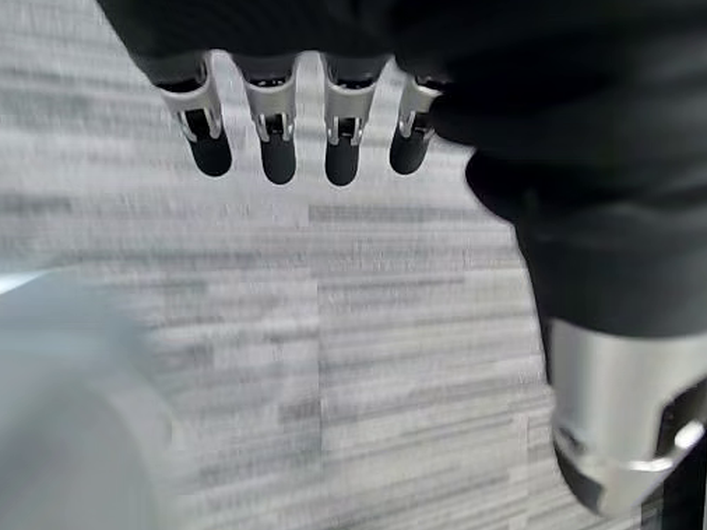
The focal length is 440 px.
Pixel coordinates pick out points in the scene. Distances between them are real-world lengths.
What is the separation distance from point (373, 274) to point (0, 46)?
1.949ft

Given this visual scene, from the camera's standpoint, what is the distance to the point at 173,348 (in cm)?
60.1

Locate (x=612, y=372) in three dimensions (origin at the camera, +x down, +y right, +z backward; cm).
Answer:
(1.7, 4.0, -7.0)

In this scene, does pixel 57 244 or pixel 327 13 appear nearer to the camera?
pixel 327 13

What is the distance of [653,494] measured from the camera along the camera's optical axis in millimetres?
1140

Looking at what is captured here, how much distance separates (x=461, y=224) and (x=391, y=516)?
0.56 meters

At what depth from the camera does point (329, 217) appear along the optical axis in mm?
721

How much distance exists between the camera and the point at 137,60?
0.09 metres

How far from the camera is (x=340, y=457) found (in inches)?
28.92

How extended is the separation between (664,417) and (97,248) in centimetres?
62.2

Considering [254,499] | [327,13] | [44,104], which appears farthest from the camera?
[254,499]

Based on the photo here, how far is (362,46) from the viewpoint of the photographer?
8.1 centimetres

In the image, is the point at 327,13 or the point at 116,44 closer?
the point at 327,13

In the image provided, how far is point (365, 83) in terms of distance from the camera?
0.15 m

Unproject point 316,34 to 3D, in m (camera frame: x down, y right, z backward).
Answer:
(-0.040, -0.007, -0.077)

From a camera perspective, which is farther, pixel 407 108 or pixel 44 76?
pixel 44 76

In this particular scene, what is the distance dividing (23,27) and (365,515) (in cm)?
87.6

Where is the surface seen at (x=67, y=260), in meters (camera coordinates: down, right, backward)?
(-0.005, -0.362, -0.543)

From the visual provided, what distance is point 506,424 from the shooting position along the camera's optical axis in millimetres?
920

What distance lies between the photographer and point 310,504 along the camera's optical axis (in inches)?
27.85

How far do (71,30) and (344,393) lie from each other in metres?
0.65

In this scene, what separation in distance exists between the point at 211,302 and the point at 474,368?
0.54 metres

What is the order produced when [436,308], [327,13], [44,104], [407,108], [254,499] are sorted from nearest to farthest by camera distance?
[327,13]
[407,108]
[44,104]
[254,499]
[436,308]
